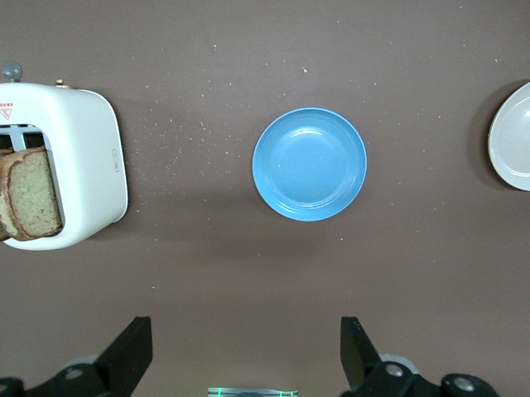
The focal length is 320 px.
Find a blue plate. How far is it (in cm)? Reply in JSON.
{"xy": [310, 153], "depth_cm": 56.8}
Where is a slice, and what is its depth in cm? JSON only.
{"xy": [30, 217], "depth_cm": 38.1}
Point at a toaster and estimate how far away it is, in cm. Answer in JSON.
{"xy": [69, 120], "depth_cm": 41.5}
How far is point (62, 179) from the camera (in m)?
0.42
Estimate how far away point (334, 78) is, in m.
0.54
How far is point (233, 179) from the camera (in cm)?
58.5
